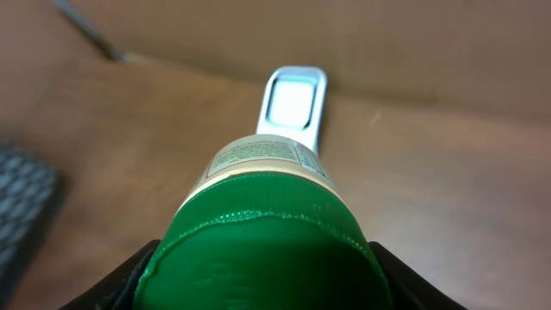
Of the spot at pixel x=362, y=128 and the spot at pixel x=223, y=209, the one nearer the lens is the spot at pixel x=223, y=209.
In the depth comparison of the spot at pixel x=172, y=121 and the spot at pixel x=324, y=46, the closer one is the spot at pixel x=324, y=46.
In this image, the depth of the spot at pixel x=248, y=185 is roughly 7.3cm.
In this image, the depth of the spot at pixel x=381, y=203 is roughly 39.1cm.
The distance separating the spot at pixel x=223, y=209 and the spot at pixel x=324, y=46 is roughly 40.7cm.
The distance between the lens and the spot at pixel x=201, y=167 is 50.2cm.
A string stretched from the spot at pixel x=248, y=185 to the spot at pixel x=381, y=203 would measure 36.1cm.
